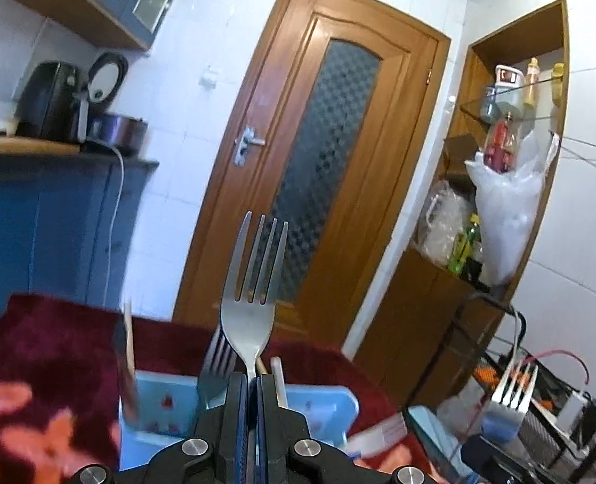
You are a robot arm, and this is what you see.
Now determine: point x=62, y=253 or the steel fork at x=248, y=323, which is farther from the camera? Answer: point x=62, y=253
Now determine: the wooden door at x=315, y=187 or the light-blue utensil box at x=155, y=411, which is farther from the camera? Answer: the wooden door
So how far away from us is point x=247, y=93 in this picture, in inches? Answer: approximately 53.4 inches
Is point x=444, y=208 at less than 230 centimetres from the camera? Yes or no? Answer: yes
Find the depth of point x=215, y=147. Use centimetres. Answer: approximately 140.8 centimetres
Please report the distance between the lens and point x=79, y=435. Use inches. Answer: approximately 8.3 inches
